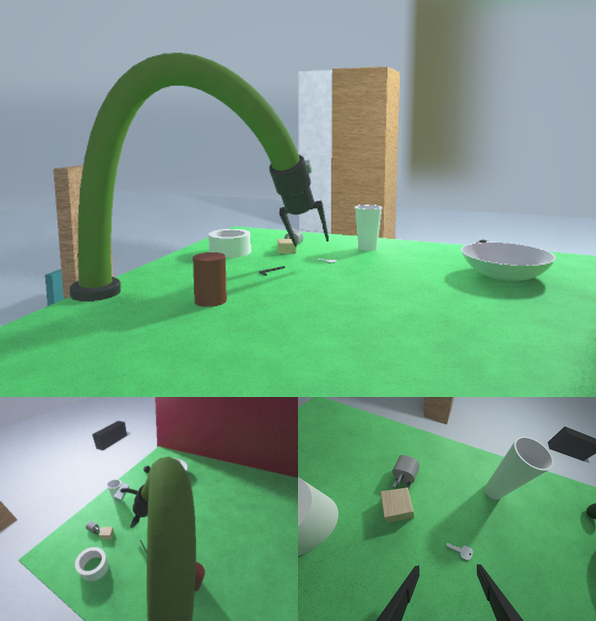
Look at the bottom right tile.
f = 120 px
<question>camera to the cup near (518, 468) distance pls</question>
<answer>Roughly 16.7 centimeters</answer>
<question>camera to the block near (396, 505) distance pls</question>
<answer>Roughly 17.9 centimeters</answer>
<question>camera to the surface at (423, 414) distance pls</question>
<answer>Roughly 134.7 centimeters</answer>
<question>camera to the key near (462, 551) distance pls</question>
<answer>Roughly 19.4 centimeters</answer>
